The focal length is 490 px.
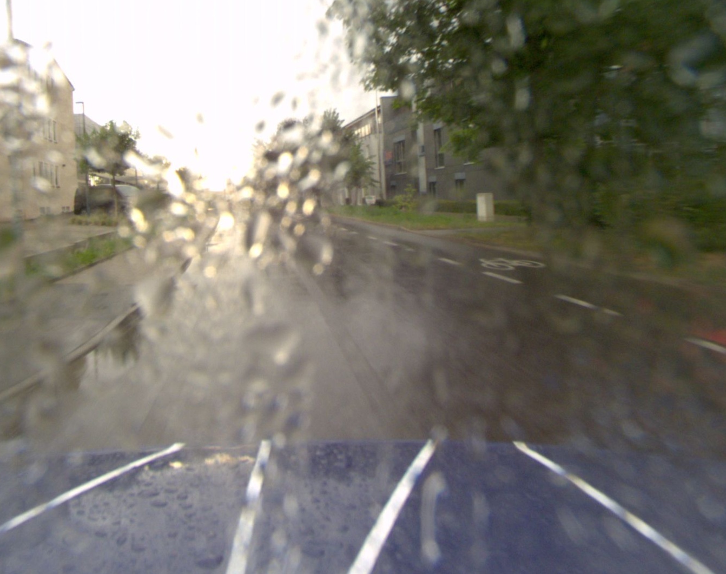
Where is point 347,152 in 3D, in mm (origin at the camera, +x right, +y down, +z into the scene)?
(-1409, -10810, 39219)

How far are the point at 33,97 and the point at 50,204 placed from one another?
24.4ft

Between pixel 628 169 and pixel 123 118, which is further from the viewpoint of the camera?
pixel 123 118

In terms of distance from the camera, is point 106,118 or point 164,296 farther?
point 106,118

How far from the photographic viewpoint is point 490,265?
1020 centimetres

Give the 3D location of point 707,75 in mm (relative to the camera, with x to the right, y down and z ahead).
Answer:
(4767, -3047, 7592)

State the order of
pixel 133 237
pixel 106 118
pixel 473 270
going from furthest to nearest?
pixel 106 118 → pixel 133 237 → pixel 473 270

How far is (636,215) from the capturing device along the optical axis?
9.78 m

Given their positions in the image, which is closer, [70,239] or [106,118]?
[70,239]

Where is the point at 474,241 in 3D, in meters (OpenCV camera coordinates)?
(2.67, -1.21, 13.17)

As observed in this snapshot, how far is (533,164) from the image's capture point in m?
12.4

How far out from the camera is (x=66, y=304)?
7.15 meters

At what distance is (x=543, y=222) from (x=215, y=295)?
8.12 m

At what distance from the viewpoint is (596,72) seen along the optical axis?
10667 millimetres

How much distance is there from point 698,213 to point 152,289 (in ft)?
30.2

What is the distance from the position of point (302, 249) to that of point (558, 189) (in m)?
6.80

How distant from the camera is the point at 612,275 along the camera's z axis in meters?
8.52

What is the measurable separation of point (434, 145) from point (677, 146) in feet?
84.2

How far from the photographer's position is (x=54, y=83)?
31.7 meters

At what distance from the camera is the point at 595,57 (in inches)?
416

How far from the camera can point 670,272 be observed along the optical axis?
8.37 meters

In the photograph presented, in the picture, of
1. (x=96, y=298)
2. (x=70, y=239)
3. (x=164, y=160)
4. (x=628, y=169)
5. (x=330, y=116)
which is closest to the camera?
(x=96, y=298)

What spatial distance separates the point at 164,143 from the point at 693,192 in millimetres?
35431
